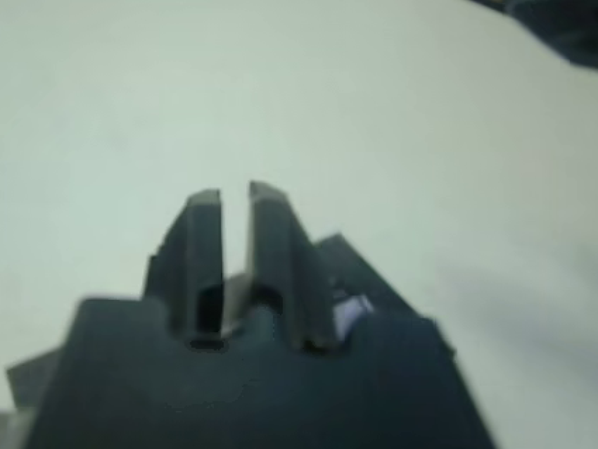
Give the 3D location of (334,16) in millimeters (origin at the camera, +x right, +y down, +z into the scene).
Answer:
(44, -266, 548)

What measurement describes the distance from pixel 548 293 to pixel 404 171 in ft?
0.342

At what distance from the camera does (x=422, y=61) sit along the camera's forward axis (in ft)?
1.533

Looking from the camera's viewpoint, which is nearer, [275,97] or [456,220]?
[456,220]

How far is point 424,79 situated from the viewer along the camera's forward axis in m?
0.425

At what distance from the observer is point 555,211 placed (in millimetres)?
281

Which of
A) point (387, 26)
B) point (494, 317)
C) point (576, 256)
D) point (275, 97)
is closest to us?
point (494, 317)

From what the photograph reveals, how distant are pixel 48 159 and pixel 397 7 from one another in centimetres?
60.3

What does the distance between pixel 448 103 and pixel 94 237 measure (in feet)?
1.068

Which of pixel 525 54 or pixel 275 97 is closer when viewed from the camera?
pixel 275 97

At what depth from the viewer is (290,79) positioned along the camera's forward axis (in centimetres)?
35.5

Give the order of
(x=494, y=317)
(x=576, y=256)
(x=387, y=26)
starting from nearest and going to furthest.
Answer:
(x=494, y=317)
(x=576, y=256)
(x=387, y=26)

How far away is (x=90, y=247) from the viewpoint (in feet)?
0.546

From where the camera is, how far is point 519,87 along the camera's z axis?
1.514 feet

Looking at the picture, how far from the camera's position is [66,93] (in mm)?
257

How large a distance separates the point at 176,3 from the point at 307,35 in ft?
0.506

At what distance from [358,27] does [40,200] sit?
453mm

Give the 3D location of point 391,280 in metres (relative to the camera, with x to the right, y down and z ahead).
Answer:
(0.042, 0.026, 0.198)

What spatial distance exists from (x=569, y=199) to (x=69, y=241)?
0.993 feet

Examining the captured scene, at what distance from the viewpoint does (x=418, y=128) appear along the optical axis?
33.3 centimetres

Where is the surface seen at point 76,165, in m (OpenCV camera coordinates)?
(-0.117, -0.032, 0.205)

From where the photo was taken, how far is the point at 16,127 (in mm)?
217

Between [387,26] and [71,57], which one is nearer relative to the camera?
[71,57]
